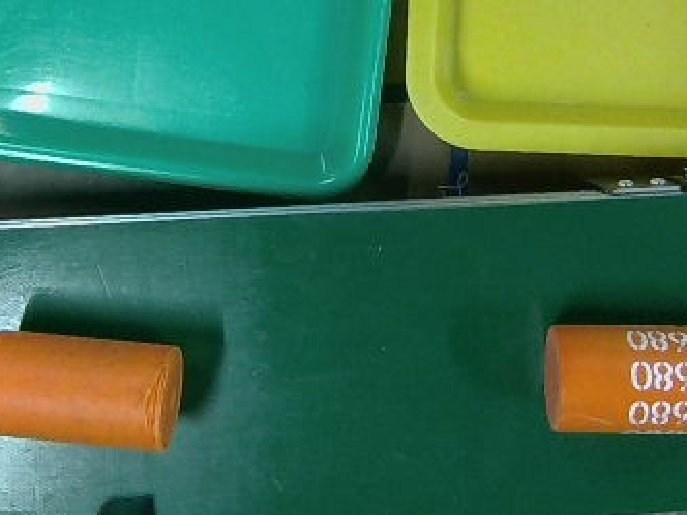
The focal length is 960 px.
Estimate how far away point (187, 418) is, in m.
0.439
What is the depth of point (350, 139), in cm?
47.5
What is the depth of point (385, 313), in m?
0.435
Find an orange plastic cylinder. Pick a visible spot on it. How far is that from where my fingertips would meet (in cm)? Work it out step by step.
Where the fingertips would meet: at (443, 511), depth ~ 16.0 cm
Orange plastic cylinder: at (613, 377), depth ~ 41.0 cm
Forward = object depth - fingertip depth = 41.0 - 16.0 = 25.0 cm
Right of the fingertips ~ 9.1 cm
Down from the fingertips ~ 3.3 cm
Distance = sqrt(forward**2 + right**2 + down**2) = sqrt(25.0**2 + 9.1**2 + 3.3**2) = 26.8 cm
